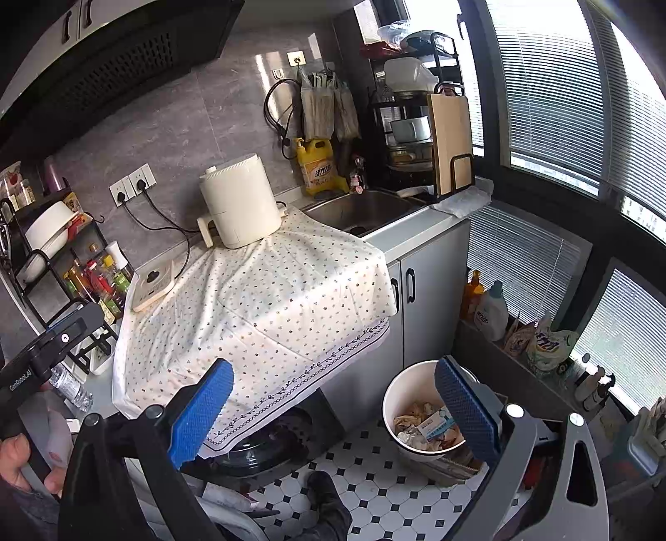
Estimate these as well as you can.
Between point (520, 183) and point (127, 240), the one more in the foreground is point (520, 183).
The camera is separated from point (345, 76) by 0.78 m.
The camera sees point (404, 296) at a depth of 0.72 m.
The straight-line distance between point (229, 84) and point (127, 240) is 0.68 m.
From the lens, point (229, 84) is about 0.65 m away.
